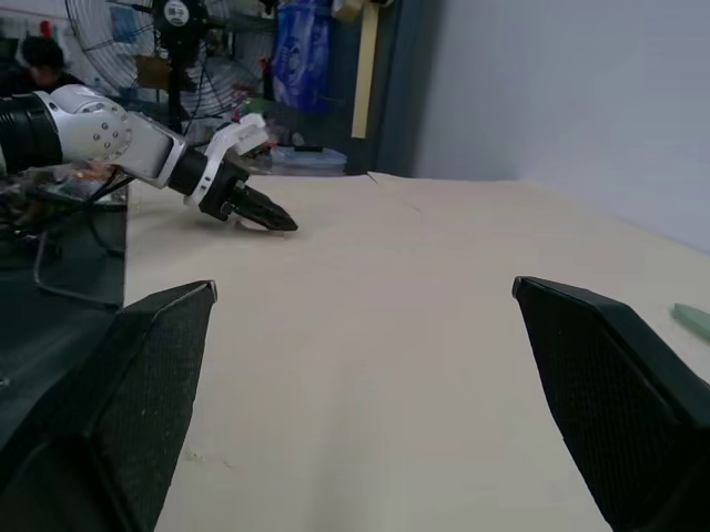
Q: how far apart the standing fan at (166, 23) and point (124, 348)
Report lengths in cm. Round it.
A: I'd say 97 centimetres.
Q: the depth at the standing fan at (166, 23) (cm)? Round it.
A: Its depth is about 85 centimetres.
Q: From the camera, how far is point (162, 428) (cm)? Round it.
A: Roughly 7 centimetres from the viewpoint.
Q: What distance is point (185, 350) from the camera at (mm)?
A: 83 millimetres or so.
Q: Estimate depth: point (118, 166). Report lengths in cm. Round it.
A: Point (118, 166) sits about 42 centimetres away.
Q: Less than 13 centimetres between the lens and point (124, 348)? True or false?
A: true
